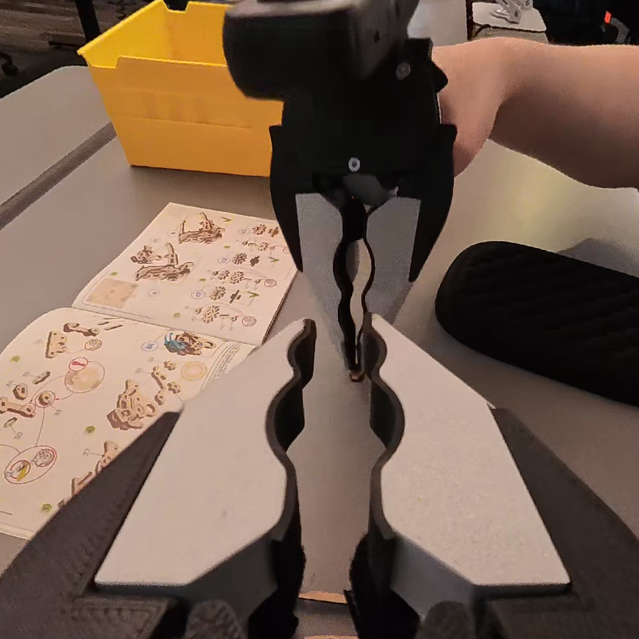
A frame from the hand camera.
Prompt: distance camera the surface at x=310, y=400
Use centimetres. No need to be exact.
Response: 29 cm.

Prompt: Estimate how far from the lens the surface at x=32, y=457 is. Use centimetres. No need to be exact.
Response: Maybe 25 cm.

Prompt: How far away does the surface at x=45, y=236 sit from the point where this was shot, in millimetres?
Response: 408 mm, roughly.

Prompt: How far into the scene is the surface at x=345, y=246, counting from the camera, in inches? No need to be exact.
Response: 10 in from the camera.

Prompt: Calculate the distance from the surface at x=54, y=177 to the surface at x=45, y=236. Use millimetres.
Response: 109 mm or so.

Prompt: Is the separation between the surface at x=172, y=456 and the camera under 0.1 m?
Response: yes

